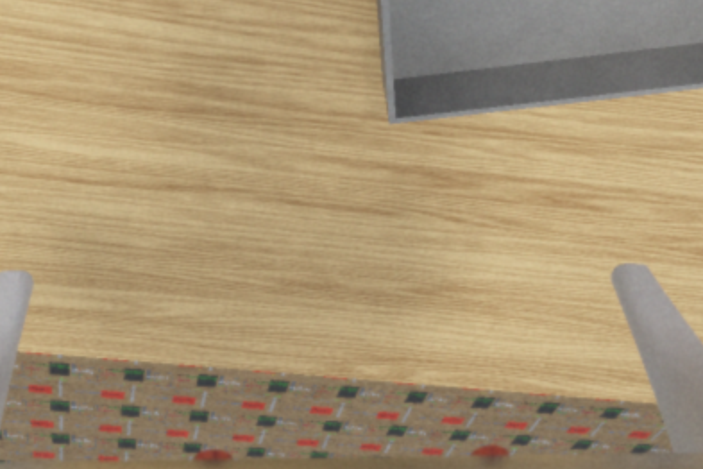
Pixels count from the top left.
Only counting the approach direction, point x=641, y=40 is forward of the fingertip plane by 12 cm.
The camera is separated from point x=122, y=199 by 32 cm.
